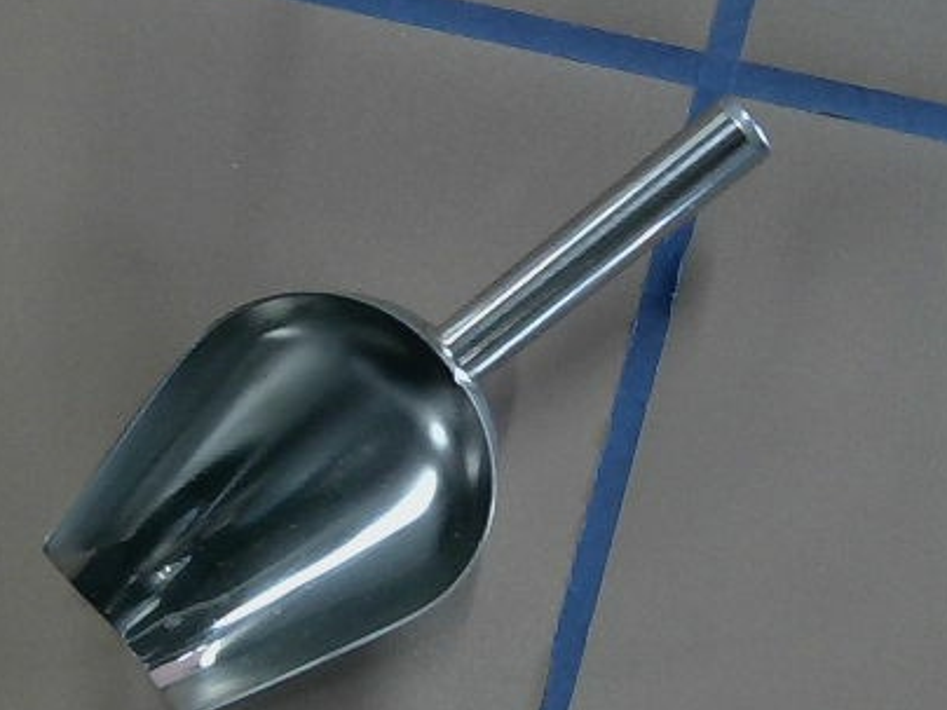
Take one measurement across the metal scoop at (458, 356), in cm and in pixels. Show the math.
Real span: about 23.2 cm
Edge pixels: (118, 631), (754, 117)
Span in the image = sqrt((754 - 118)^2 + (631 - 117)^2) = 818 px
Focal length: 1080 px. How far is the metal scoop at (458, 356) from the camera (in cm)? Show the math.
Distance = focal length * real span / span in the image = 1080 * 23.2 / 818 = 30.6 cm
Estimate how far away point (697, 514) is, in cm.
32.6
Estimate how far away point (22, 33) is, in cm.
32.8
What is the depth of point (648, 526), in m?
0.327
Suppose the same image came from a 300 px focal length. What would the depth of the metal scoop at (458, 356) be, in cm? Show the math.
Distance = focal length * real span / span in the image = 300 * 23.2 / 818 = 8.5 cm
